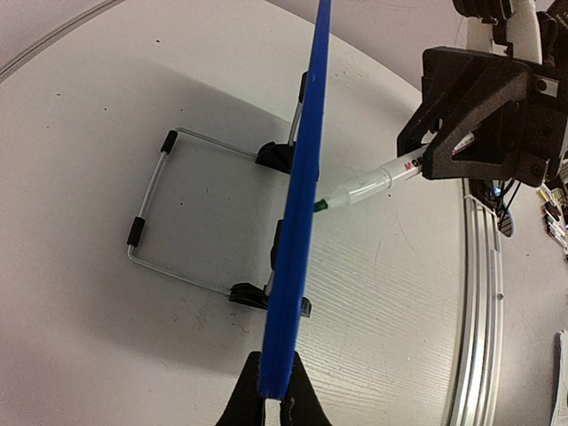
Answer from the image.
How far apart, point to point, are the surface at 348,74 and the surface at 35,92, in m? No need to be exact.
0.50 m
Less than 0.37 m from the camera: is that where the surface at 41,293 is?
yes
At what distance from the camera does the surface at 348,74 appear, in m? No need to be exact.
0.51 m
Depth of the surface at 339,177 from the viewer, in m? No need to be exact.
0.38 m
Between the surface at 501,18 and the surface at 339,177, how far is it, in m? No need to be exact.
0.28 m
